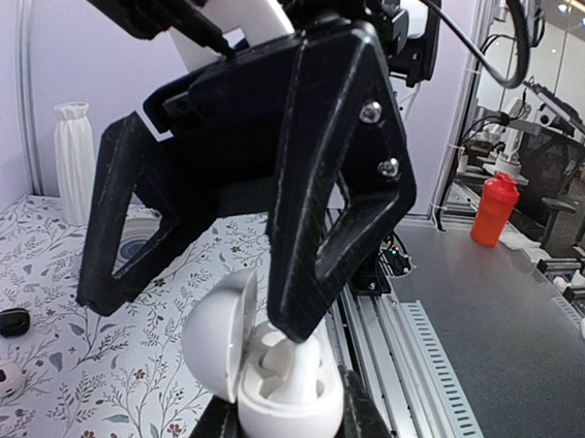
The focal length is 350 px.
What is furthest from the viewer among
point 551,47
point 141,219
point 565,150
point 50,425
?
point 551,47

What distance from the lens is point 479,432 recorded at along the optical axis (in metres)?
0.333

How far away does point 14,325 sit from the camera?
14.17 inches

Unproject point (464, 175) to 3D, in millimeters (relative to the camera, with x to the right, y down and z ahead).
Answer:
(637, -159, 1191)

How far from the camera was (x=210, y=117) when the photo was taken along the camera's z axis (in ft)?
0.419

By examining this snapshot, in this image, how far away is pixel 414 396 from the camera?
0.384 m

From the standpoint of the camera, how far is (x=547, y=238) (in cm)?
157.8

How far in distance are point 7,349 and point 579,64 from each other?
516.9 cm

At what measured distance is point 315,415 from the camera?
0.063 meters

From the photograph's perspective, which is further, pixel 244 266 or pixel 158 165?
pixel 244 266

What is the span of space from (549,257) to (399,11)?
0.788 metres

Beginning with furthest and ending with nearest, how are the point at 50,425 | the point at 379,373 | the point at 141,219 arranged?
the point at 141,219 → the point at 379,373 → the point at 50,425

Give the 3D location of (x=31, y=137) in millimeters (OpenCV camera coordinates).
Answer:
(-636, -193, 680)

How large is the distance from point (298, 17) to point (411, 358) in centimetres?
43.8

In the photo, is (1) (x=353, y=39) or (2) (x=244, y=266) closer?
(1) (x=353, y=39)

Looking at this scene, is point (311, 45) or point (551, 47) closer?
point (311, 45)

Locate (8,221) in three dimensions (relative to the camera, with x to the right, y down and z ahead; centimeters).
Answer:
(-61.5, 1.1, 59.4)

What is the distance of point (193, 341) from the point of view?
7.3cm

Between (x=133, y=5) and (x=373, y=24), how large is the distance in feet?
0.529

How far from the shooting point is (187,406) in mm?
344

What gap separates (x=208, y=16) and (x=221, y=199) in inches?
3.29

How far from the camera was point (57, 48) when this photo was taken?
0.604 m

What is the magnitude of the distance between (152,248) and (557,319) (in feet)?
2.332
